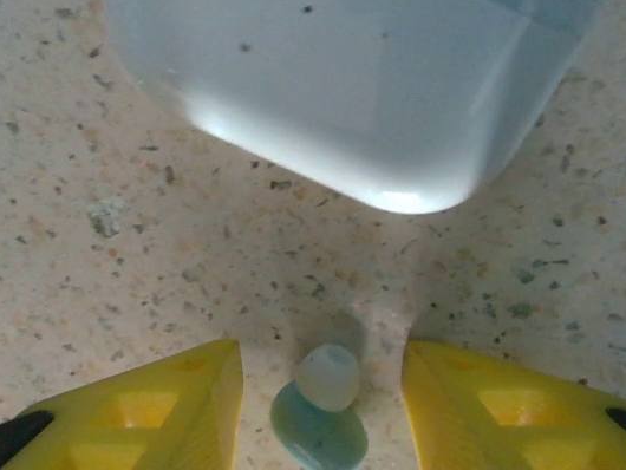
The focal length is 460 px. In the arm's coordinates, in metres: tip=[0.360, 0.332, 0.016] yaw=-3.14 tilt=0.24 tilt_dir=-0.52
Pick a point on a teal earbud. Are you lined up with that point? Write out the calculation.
Teal earbud: pixel (317, 429)
Going straight down, the gripper lands at: (325, 363)
Offset right in the picture: about 0.000 m
Offset up in the picture: about -0.010 m
Picture right, in the arm's axes = (cos(yaw), sin(yaw)) = (cos(-3.14), sin(-3.14)) = (-1.000, -0.002)
Picture up, in the arm's axes = (-sin(yaw), cos(yaw)) = (0.002, -1.000)
Move = offset right * picture right + offset up * picture up = 0.000 * (-1.000, -0.002) + (-0.010) * (0.002, -1.000) = (0.000, 0.010) m
New position = tip + move = (0.360, 0.332) + (0.000, 0.010) = (0.360, 0.342) m
Distance to move = sqrt(0.000^2 + 0.010^2) = 0.010 m
Lined up (within 0.02 m)? 0.010 < 0.02, so yes
